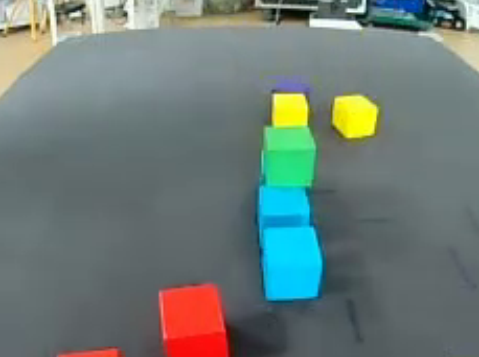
Input: After turning the image a quarter turn clockwise, would the green cube seen at (287,147) sit above or below the red cube seen at (189,312)?
1) below 2) above
Output: 1)
Input: Advising a photographer using on-camera flash on two matching objects: which risks being underexposed, the yellow cube seen at (352,113) or the green cube seen at (287,147)?
1) the green cube 2) the yellow cube
Output: 2)
Input: If the yellow cube seen at (352,113) and the red cube seen at (189,312) were lined up directly in front of the lens without changing how far each is from it, which would stay fully visible, the red cube seen at (189,312) or the yellow cube seen at (352,113)?
1) the yellow cube 2) the red cube
Output: 2)
Input: Were the wrist camera rolled upside down about its lens axis, would the yellow cube seen at (352,113) show up to the left or right of the red cube seen at (189,312)?
1) left 2) right
Output: 1)
